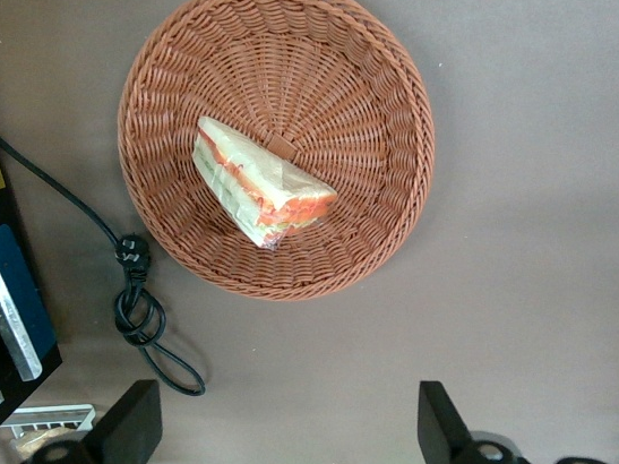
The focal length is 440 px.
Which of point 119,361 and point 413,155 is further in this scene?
point 119,361

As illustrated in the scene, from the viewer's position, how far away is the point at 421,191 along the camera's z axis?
409 mm

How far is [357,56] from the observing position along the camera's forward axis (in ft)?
1.330

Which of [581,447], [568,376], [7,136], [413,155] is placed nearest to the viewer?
[413,155]

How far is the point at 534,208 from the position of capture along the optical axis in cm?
46.0

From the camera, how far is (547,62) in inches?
16.23

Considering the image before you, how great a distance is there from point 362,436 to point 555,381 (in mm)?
259

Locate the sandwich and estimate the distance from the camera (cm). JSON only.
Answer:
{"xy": [256, 183], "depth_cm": 37.0}

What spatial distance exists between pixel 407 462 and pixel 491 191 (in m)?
0.394

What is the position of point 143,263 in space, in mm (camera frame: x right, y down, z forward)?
(-187, 35, 500)

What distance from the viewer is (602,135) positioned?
0.430 metres

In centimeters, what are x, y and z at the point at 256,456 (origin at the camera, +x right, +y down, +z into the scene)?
(-7.5, 31.9, 61.3)

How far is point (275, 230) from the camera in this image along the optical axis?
1.187 ft

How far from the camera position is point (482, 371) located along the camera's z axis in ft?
1.756

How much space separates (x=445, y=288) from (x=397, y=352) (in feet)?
0.339

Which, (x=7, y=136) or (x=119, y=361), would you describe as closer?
(x=7, y=136)

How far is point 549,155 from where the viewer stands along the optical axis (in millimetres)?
440

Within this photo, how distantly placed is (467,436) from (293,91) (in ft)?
1.232

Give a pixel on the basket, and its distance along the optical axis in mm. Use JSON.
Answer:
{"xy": [355, 72], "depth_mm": 423}
